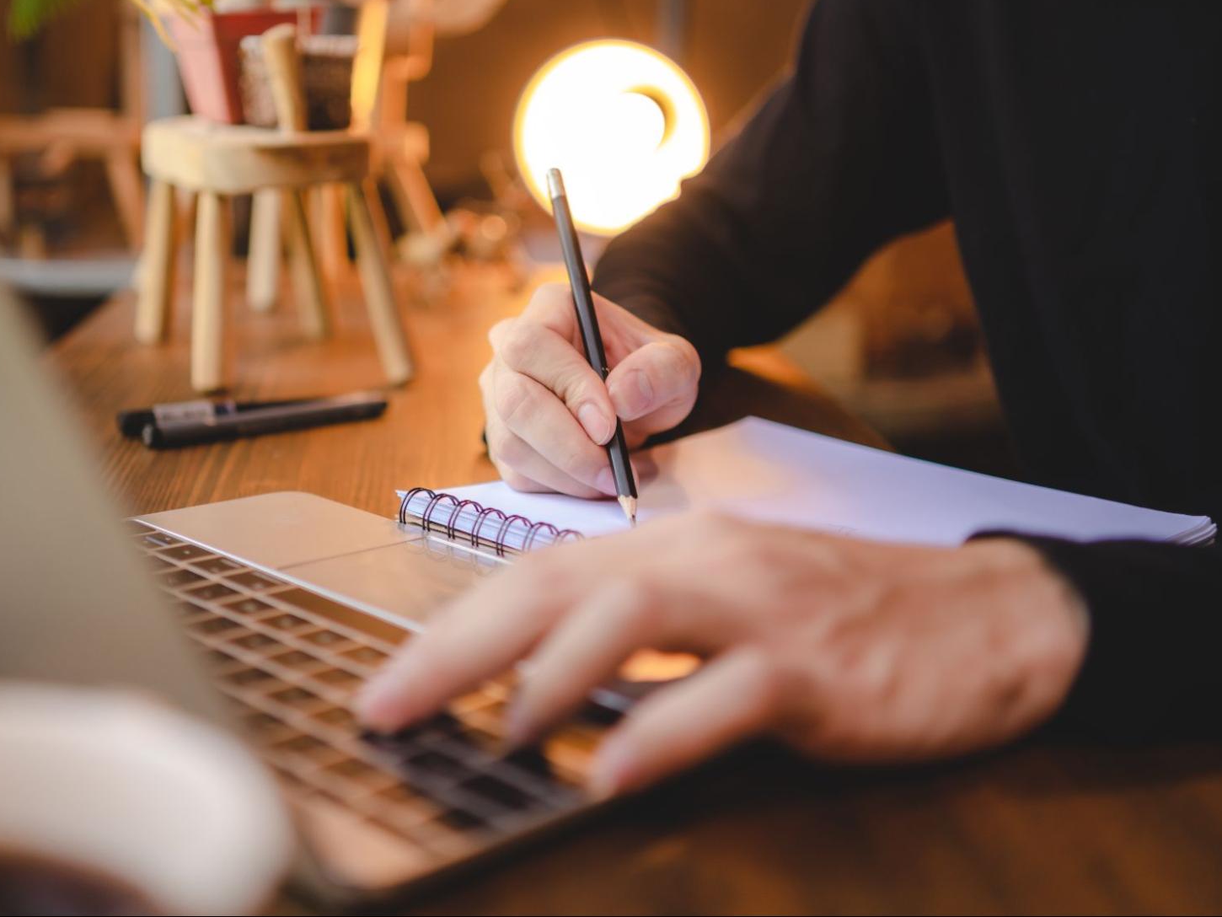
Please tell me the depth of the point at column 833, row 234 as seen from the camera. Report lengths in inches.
35.8 inches

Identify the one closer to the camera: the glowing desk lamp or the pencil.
The pencil

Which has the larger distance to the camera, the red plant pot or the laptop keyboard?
The red plant pot

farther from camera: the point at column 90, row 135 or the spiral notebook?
The point at column 90, row 135

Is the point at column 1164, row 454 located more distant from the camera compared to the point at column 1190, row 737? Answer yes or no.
Yes

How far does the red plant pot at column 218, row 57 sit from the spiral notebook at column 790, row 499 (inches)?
17.0 inches

